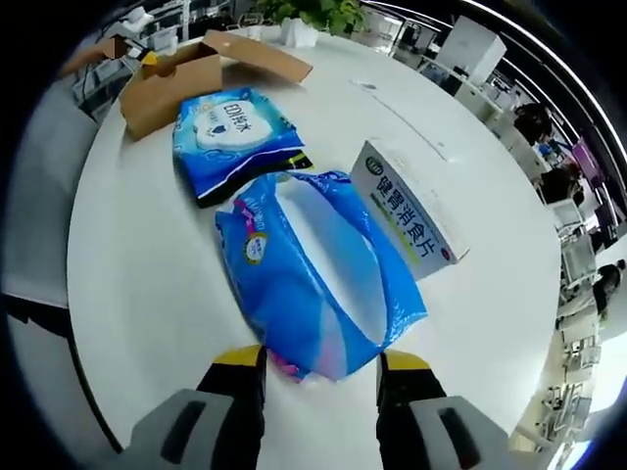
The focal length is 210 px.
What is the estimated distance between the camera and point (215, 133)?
152 mm

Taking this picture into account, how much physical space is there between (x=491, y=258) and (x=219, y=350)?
1.066 feet

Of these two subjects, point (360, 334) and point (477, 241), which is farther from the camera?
point (477, 241)

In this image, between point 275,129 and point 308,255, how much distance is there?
13.8 centimetres

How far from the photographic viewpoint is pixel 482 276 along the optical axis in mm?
198

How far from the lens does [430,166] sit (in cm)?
25.4

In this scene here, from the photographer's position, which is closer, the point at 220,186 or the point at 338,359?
the point at 338,359

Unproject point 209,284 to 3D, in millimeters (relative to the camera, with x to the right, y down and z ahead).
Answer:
(-85, 24, 139)

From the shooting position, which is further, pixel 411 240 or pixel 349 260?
pixel 411 240

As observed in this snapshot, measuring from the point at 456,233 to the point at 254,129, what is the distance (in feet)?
0.628

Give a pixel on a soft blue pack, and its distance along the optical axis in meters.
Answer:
(313, 279), 0.093 meters

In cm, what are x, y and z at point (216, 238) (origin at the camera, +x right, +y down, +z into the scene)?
(-8.6, -1.1, 15.3)

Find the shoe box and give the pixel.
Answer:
(180, 73)

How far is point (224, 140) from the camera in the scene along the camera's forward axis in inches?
5.90

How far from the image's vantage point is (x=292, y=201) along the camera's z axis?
11.0 cm

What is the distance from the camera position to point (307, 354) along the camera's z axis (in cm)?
9.3

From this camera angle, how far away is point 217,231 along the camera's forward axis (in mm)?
156

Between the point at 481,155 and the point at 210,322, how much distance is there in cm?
59.2

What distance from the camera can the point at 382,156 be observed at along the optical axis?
0.456 ft
